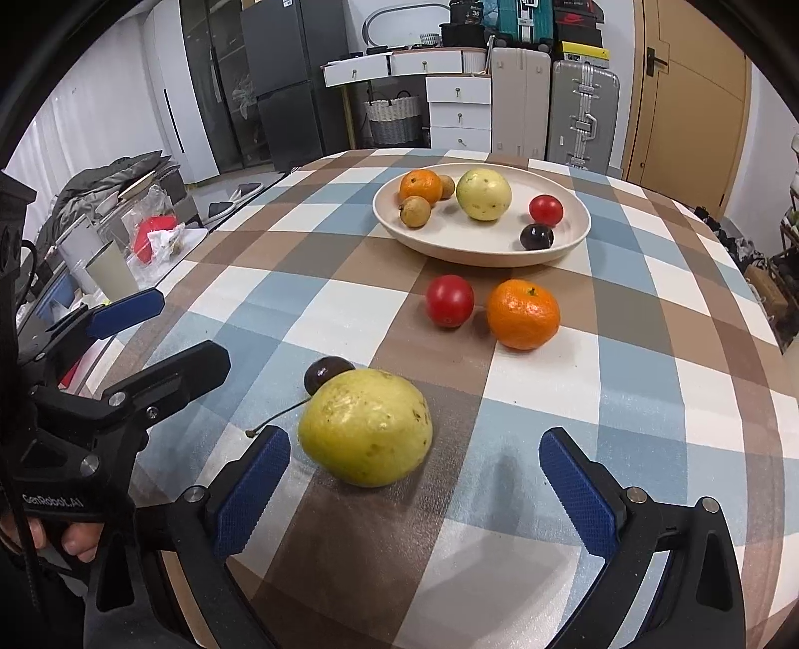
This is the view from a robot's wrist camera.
### What's the 3D distance the red tomato located at (450,296) to the orange located at (523,312)?
4 centimeters

### Can you estimate how wide the yellow-green fruit located at (367,424) actually is?
5 centimeters

### The red tomato located at (450,296) — how wide is it in reality?
3 centimeters

